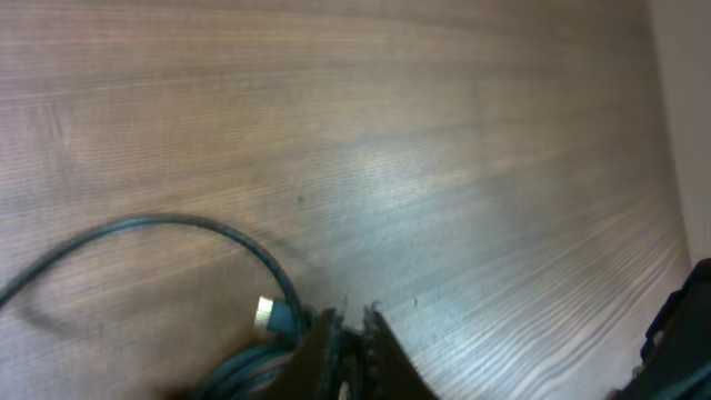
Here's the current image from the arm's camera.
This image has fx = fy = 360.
Straight-line distance, the point at (139, 192) to the point at (39, 149)? In cm, please. Number only.

4.7

Depth of the point at (264, 46) from the viewer? In cm, please. Number only.

24.5

Say the depth of the point at (348, 22). In cm, please. Number only.

28.5

farther from camera: the point at (569, 41) or the point at (550, 370)?

point at (569, 41)

distance camera the point at (139, 192)
In cm, please. Number only.

19.8

farther from camera: the point at (39, 149) than the point at (330, 145)? True or false?

false

